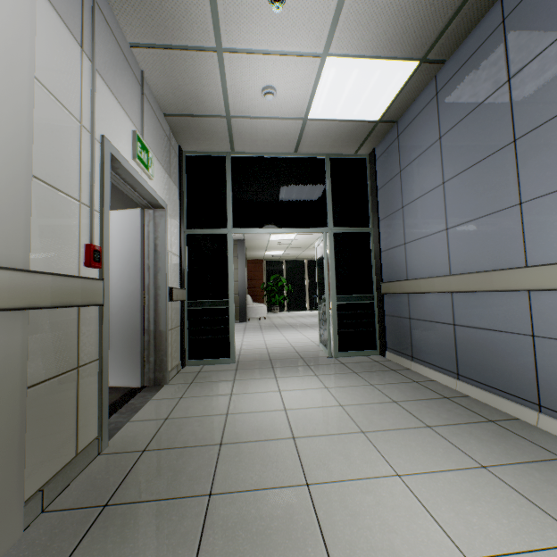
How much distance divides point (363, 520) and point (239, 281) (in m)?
10.2

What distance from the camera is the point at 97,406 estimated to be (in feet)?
6.29

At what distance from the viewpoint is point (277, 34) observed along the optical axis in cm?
250

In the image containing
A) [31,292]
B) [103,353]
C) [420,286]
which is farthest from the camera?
[420,286]

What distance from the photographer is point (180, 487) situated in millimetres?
1520

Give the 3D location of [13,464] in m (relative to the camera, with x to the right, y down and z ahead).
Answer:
(-1.11, 0.78, 1.21)

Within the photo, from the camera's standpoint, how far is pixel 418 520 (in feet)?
4.06

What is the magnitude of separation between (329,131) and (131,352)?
3869 millimetres

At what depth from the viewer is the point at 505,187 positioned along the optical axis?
2238mm

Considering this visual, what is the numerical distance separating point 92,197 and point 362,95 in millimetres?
3083

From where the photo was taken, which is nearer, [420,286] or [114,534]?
[114,534]

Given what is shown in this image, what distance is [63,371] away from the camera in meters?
1.58

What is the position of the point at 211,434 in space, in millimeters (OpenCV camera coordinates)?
(-492, 1139, 2102)

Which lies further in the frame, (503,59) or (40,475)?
(503,59)

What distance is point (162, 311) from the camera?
3411 millimetres

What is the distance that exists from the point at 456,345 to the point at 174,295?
10.7 feet

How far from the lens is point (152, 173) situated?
300 centimetres

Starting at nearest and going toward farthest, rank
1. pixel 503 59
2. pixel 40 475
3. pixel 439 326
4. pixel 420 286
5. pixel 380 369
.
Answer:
pixel 40 475 → pixel 503 59 → pixel 439 326 → pixel 420 286 → pixel 380 369

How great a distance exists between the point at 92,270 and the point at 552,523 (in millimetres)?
2701

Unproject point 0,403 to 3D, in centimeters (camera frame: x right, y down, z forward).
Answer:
(-111, 50, 115)

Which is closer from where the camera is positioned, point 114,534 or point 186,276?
point 114,534

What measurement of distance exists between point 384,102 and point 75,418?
166 inches

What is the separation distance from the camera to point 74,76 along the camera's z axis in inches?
68.6
